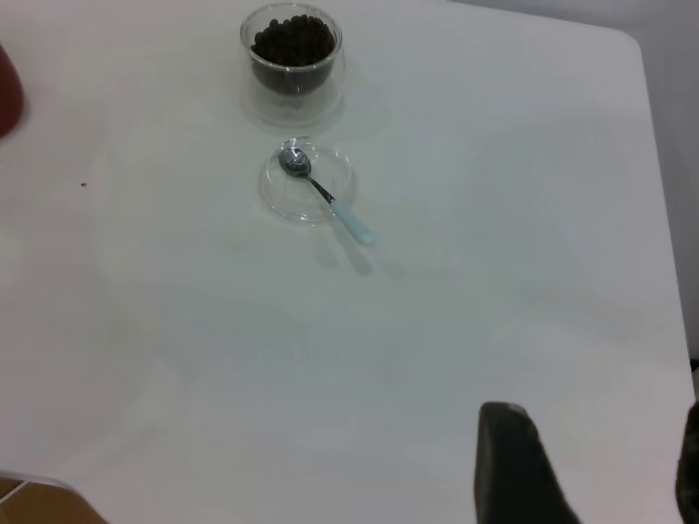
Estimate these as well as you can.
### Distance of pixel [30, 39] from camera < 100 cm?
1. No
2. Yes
2.

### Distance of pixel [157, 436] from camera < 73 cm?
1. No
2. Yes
2.

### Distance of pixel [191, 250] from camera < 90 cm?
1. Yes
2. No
1.

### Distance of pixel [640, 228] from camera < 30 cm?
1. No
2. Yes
1.

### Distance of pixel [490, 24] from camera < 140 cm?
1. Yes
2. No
1.

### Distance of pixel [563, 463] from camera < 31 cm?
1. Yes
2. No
2.

